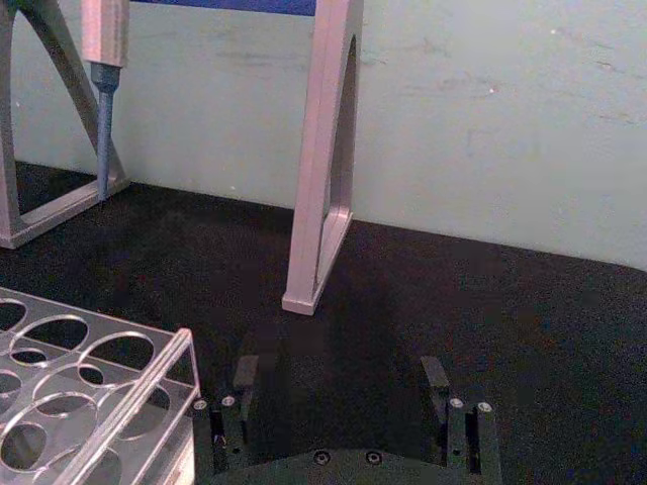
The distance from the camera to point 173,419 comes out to 19.1 cm.
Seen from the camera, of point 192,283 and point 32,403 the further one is point 192,283.
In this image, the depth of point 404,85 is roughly 38.0 cm.
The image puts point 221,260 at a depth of 36.7 cm.
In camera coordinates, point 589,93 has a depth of 35.0 cm.
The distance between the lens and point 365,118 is 40.3 cm.
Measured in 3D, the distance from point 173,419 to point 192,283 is 15.7 cm.
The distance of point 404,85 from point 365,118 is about 4.9 cm.
